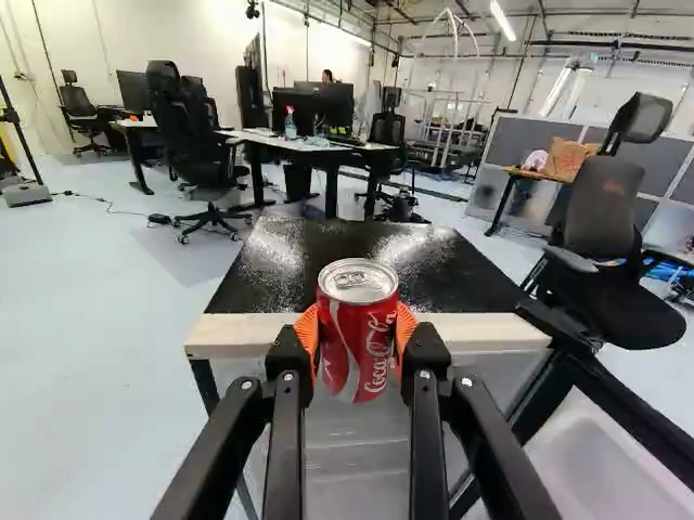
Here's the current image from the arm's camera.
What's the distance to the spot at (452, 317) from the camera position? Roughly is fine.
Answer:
0.3 m
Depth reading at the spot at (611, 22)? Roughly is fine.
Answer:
4.7 m
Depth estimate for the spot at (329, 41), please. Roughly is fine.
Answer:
5.8 m
